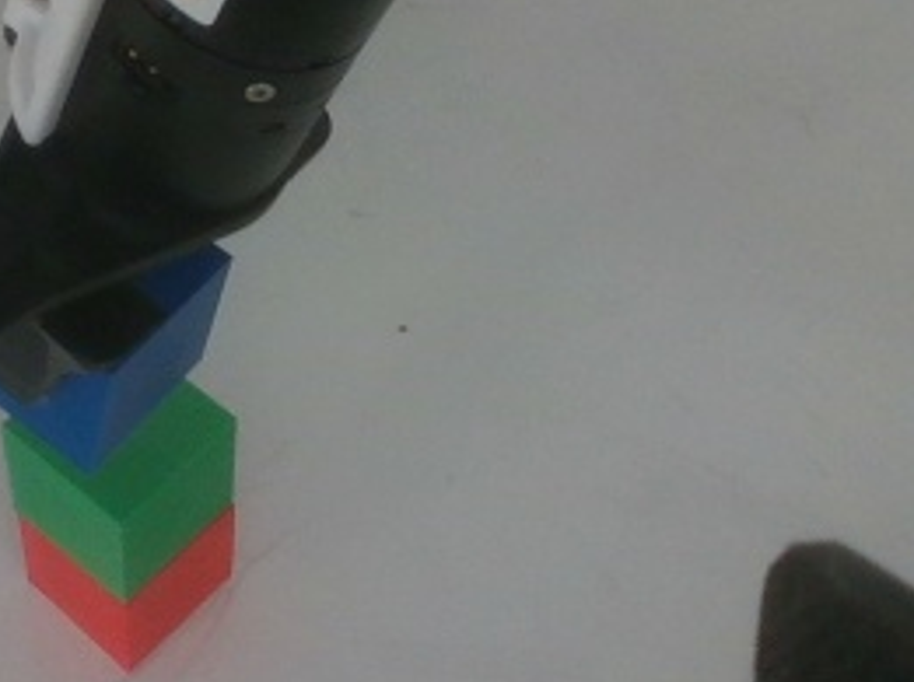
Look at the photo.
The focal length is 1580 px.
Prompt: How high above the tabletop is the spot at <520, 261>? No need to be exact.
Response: roughly 0.00 m

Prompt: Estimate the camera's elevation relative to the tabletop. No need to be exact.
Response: roughly 0.50 m

